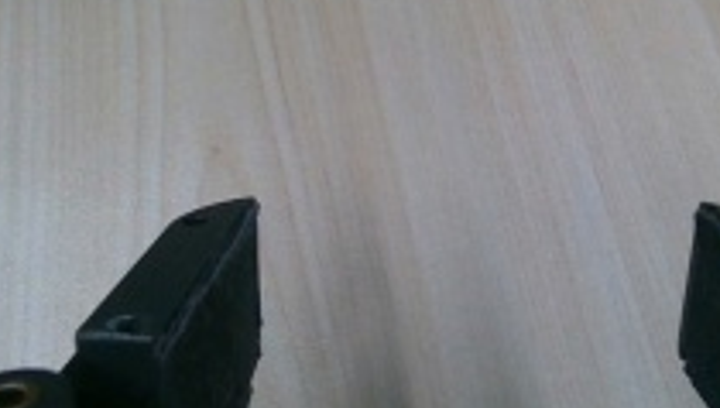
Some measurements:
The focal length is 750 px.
From where this photo was taken, how far away is the spot at pixel (108, 406)? (Unit: centimeters)

6.8

Find the real distance, not the image one, between the spot at pixel (708, 183) and the spot at pixel (591, 15). (Unit: centimeters)

5.0

How far away does the spot at pixel (553, 5) sit from the point where this was shot? (Unit: centimeters)

17.8

What's the z-distance of the spot at pixel (396, 269) from the camera? (Unit: centimeters)

14.8

depth from camera for the spot at pixel (354, 217)
(Unit: centimeters)

15.3

Say which is more distant from the camera: the spot at pixel (591, 15) or the spot at pixel (330, 324).

spot at pixel (591, 15)

I'm wondering how far the spot at pixel (553, 5) is from the spot at pixel (396, 269). (Unit: centimeters)

7.9

